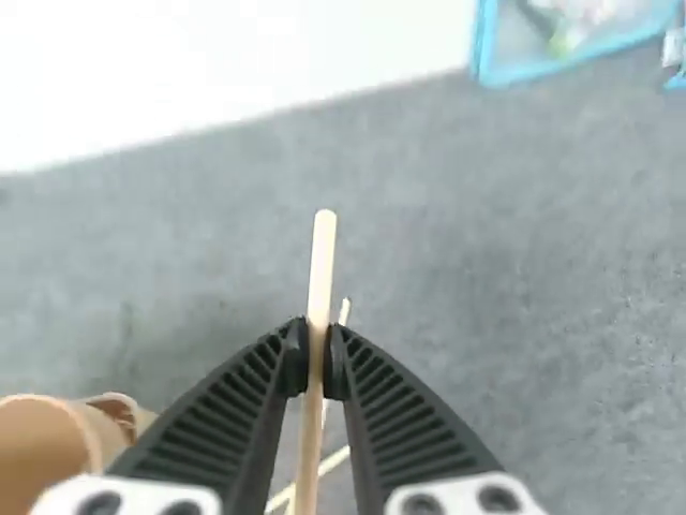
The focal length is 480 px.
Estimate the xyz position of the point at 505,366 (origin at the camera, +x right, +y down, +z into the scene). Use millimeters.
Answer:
(118, 85, 377)

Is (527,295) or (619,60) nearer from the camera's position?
(527,295)

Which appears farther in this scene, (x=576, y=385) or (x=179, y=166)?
(x=179, y=166)

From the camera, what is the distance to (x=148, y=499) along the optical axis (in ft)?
0.24

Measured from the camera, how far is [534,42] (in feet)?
1.66

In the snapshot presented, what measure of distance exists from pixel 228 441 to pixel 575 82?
0.56 meters

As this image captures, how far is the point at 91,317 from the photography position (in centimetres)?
42.3

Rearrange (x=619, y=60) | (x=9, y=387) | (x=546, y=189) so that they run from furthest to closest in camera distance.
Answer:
1. (x=619, y=60)
2. (x=546, y=189)
3. (x=9, y=387)

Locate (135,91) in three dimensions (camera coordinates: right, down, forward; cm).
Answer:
(-19.7, -14.9, 43.8)

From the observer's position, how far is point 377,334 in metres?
0.39

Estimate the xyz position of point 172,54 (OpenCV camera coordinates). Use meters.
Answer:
(-0.155, -0.173, 0.413)

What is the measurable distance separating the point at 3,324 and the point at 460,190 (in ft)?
1.40

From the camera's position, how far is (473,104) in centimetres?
51.2

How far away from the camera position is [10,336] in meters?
0.41

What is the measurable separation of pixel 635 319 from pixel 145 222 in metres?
0.44

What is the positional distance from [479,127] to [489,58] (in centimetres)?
7.4

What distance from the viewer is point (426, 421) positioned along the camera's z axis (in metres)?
0.10

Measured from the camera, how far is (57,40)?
0.38 meters

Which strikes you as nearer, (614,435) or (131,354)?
(614,435)

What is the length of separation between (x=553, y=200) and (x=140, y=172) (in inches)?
16.05

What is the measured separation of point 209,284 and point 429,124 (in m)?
0.27

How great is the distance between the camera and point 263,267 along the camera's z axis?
42.4cm

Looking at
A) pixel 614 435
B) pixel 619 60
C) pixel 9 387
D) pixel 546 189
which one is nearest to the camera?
pixel 614 435
